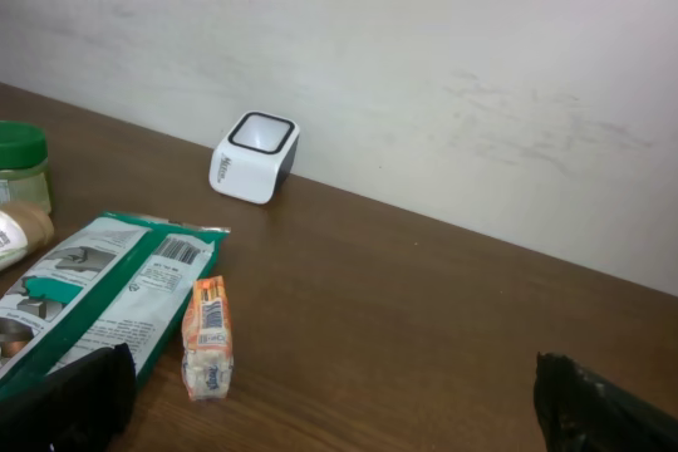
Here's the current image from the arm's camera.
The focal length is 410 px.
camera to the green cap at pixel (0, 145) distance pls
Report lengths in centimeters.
35.4

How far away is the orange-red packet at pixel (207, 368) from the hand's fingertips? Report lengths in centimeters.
19.1

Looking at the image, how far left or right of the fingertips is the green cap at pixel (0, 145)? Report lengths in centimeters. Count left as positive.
28.7

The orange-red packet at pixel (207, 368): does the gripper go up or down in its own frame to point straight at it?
down

